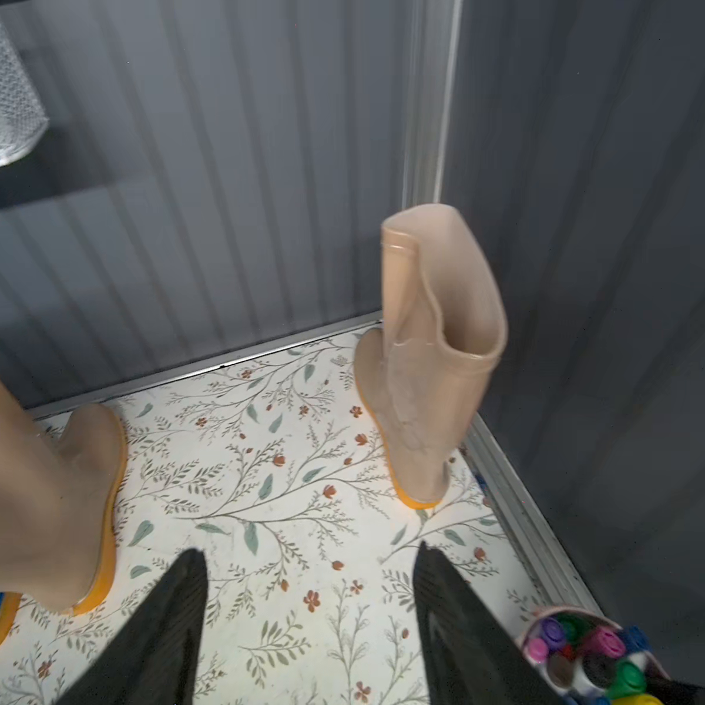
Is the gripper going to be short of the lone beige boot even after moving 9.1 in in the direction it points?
no
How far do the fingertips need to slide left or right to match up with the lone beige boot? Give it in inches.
3.1 in to the right
